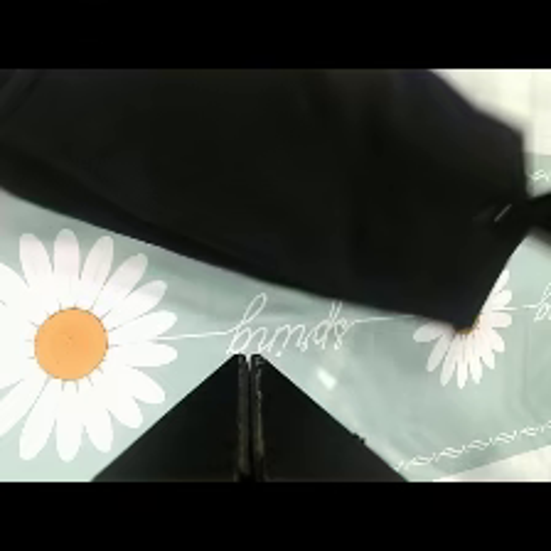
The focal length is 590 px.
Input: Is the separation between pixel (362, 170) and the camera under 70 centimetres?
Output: Yes
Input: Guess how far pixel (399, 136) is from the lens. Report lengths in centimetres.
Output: 42.2 centimetres
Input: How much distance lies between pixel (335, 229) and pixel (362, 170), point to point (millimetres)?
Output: 47 millimetres
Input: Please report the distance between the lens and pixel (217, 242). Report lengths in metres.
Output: 0.354 metres
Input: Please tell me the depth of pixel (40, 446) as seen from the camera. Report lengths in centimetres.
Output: 30.5 centimetres
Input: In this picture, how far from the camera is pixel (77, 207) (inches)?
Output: 12.2 inches
